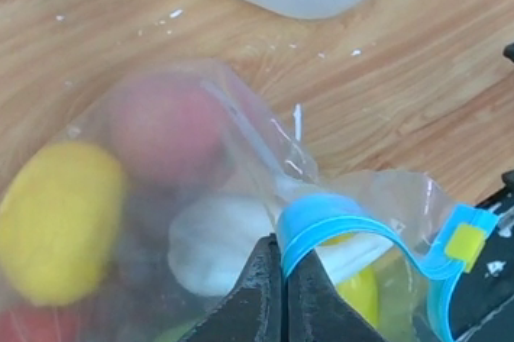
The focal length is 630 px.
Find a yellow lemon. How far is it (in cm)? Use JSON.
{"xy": [61, 207], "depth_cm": 30.6}
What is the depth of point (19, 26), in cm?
36.4
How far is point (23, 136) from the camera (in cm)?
35.8
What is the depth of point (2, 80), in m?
0.357
